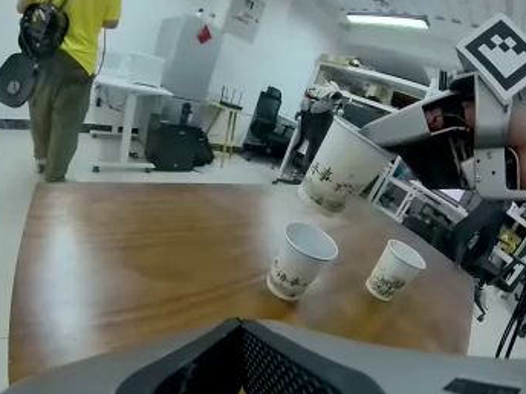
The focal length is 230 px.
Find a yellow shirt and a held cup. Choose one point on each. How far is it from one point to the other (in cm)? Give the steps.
Yellow shirt: at (75, 16), depth ≈ 83.7 cm
Held cup: at (344, 162), depth ≈ 20.0 cm
Difference in the image plane ≈ 132.0 cm
Depth difference = 83.7 − 20.0 = 63.7 cm
Straight-line distance = √(difference in the image plane² + depth difference²) = √(132.0² + 63.7²) = 146.6 cm
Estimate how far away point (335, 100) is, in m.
2.11
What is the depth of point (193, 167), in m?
2.50
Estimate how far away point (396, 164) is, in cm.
277.4
